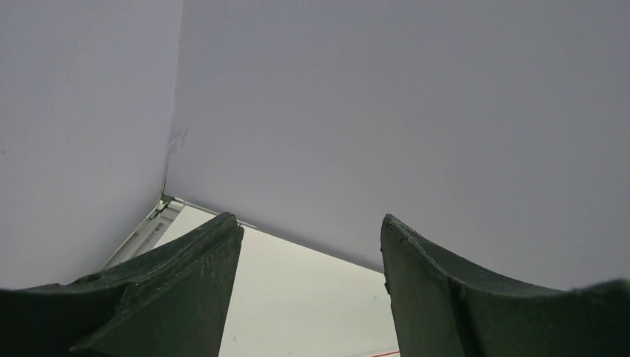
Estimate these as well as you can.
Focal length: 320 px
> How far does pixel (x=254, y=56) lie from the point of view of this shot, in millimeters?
518 mm
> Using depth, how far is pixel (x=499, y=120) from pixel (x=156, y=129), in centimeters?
57.4 cm
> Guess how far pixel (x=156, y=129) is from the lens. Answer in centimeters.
56.1 cm
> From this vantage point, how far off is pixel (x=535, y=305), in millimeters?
41 mm
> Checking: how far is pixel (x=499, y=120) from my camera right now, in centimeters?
50.9 cm
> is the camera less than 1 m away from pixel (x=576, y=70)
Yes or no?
yes
